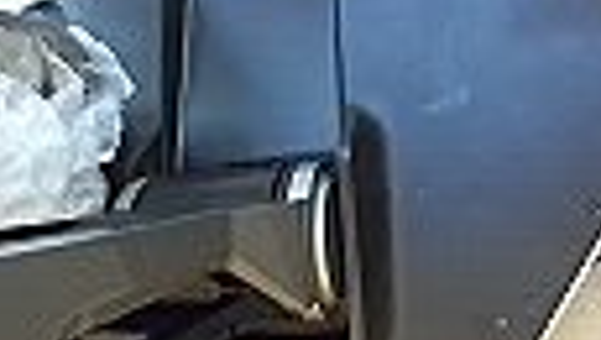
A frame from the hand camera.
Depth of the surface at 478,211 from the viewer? 372 mm
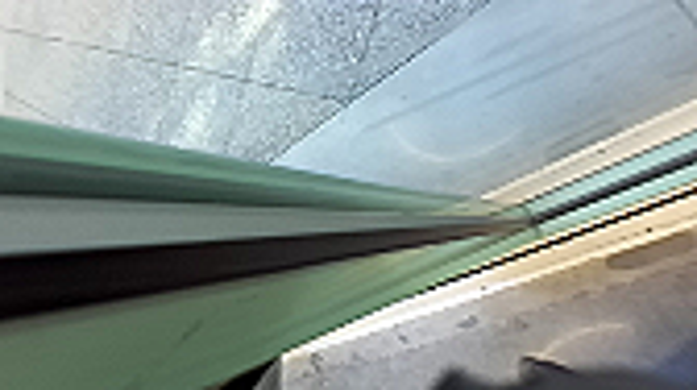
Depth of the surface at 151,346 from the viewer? 161 mm
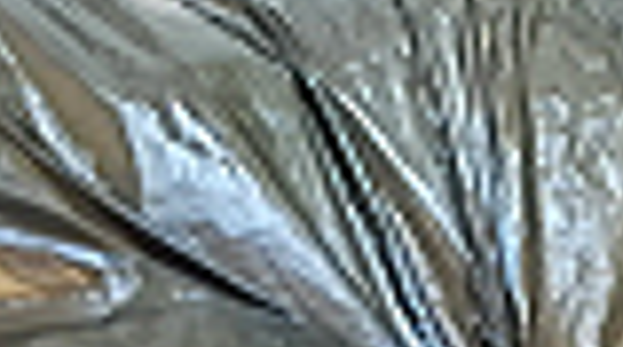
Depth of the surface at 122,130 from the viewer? 137 mm
